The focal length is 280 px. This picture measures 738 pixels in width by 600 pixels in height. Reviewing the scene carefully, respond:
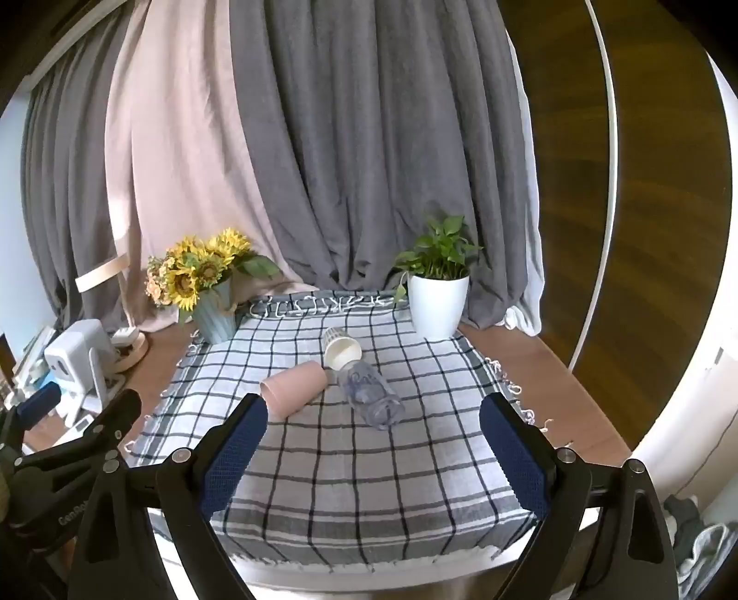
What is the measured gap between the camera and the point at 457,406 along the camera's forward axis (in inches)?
17.90

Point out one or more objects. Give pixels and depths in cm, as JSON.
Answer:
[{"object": "desk", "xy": [531, 365], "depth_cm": 54.1}]

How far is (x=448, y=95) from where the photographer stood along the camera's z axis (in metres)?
0.471

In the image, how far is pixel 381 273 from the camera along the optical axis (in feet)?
2.386

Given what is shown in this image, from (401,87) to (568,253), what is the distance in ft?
1.766

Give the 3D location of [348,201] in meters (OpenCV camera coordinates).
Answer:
(-0.058, -0.283, 0.651)

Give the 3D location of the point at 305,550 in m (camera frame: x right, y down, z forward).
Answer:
(-0.085, 0.297, 0.261)

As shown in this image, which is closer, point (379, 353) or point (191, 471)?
point (191, 471)

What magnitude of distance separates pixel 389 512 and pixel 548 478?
31.5cm

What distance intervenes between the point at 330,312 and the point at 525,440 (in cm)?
70.8

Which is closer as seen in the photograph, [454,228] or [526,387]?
[526,387]

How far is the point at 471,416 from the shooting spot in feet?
1.421

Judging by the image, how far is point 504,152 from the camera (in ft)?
1.577

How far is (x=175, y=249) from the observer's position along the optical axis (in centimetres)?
50.8

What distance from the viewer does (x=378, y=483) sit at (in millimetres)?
336

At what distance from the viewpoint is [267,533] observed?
26.2 cm

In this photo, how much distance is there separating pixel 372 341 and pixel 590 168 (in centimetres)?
60.3

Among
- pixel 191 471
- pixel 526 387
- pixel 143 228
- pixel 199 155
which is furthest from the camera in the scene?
pixel 143 228
